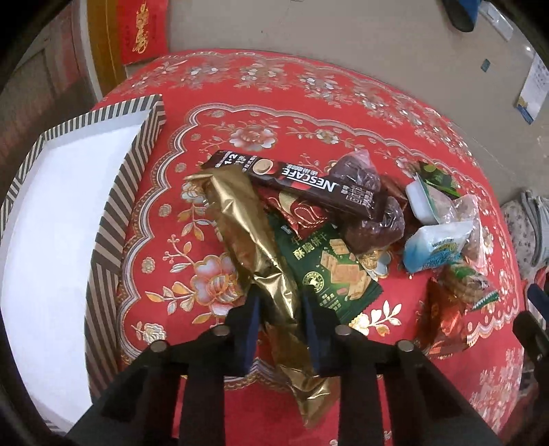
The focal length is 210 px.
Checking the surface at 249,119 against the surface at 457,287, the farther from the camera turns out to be the surface at 249,119.
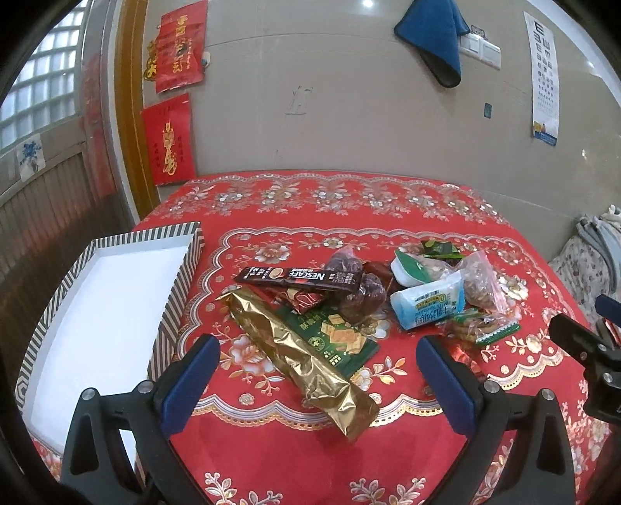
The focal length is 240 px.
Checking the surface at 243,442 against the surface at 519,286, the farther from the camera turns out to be the surface at 519,286.
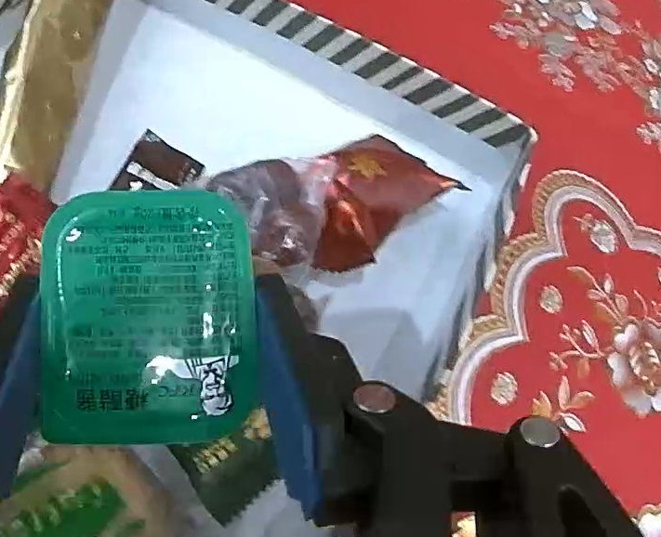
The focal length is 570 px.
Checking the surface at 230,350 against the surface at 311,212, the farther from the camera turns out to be the surface at 311,212.
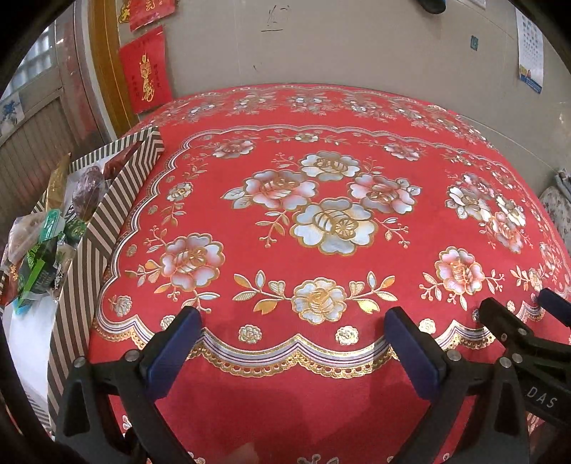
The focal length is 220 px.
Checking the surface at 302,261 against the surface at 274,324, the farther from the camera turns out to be the surface at 302,261.
